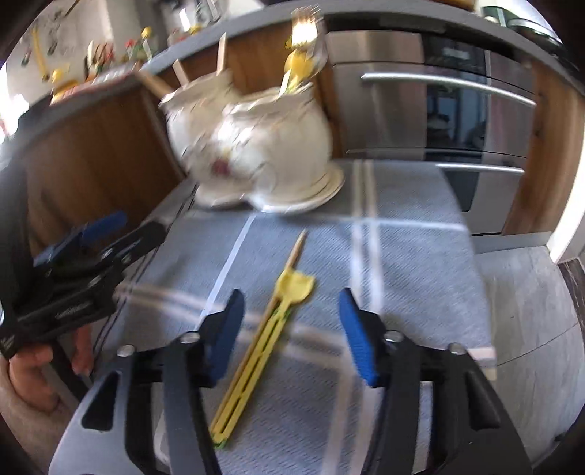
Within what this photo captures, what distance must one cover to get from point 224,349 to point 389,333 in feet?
0.217

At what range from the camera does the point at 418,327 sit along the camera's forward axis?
118 millimetres

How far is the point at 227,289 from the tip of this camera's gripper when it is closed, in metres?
0.072

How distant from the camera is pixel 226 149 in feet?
0.616

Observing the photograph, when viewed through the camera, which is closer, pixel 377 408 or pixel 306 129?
pixel 377 408

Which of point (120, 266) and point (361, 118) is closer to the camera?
point (120, 266)

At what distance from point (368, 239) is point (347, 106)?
37.8 centimetres

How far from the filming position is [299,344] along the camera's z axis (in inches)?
5.22

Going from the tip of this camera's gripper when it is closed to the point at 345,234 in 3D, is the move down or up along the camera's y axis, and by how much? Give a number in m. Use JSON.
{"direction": "up", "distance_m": 0.041}

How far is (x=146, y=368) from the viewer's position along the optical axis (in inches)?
2.37

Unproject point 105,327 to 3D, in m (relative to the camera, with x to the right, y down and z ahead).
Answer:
(-0.199, 0.096, 0.168)

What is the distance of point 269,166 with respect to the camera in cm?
17.3

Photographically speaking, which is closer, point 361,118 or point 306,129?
point 306,129

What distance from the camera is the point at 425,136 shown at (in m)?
0.424

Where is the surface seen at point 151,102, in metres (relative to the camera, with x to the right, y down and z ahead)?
(-0.372, -0.370, 0.439)

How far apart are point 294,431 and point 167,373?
8.5cm

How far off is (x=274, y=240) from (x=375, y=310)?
11.2 centimetres

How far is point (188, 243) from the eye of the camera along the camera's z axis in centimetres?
23.8

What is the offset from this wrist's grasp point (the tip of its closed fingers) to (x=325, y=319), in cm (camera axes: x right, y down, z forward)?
(2.2, 1.6, 1.2)

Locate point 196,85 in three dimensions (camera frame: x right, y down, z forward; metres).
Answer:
(-0.086, -0.143, 0.159)

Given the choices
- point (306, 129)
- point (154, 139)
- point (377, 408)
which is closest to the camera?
point (377, 408)

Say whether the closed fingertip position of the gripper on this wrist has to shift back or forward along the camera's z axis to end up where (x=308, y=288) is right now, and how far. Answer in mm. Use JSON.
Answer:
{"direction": "forward", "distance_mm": 28}

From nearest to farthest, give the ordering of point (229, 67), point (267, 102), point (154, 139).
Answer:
point (267, 102), point (229, 67), point (154, 139)

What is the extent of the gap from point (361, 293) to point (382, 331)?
68 millimetres

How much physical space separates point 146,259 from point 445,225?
1.067 ft

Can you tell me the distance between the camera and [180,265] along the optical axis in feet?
0.702

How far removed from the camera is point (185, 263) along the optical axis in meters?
0.214
